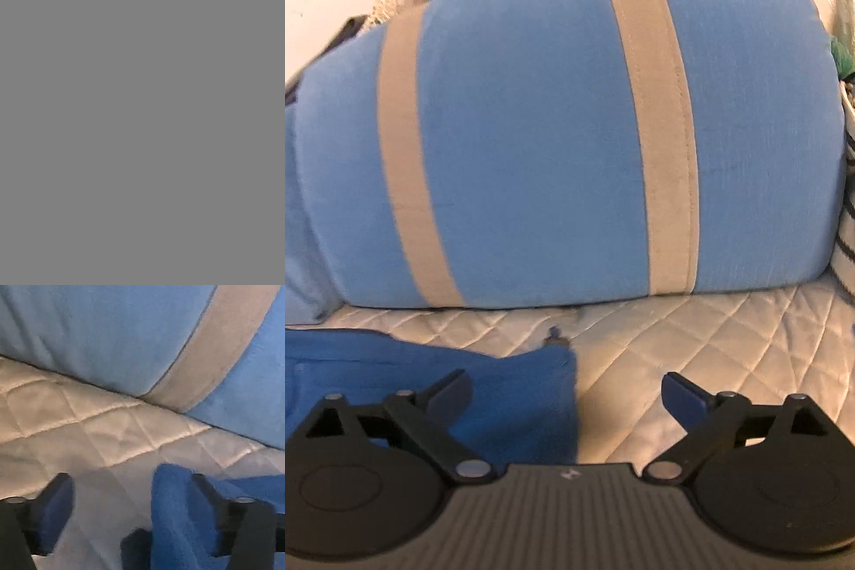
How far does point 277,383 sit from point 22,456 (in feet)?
0.629

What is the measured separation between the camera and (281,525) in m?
0.092

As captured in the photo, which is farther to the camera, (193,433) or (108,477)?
(193,433)

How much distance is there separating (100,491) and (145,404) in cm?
8.8

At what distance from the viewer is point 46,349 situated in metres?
0.254

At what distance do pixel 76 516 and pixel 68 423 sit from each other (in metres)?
0.070

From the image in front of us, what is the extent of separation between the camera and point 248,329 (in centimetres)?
24.1

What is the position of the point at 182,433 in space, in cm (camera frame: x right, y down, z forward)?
(3.1, 0.5, 29.4)

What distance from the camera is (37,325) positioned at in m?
0.236

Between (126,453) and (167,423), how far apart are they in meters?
0.046

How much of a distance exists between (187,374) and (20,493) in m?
0.143

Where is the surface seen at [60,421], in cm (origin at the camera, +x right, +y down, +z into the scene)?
(-5.8, -0.4, 26.1)

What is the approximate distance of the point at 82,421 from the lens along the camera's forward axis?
10.52 inches

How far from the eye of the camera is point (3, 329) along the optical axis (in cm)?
23.8

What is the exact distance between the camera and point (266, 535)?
0.083 metres

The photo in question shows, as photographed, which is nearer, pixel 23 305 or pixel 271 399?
pixel 23 305

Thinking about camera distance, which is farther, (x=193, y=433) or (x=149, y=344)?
(x=193, y=433)

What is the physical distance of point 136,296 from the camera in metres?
0.224

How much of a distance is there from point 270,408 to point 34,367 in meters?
0.188

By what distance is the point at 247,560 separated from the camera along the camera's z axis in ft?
0.242

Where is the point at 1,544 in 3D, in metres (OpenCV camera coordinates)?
(-0.032, 0.027, 0.079)
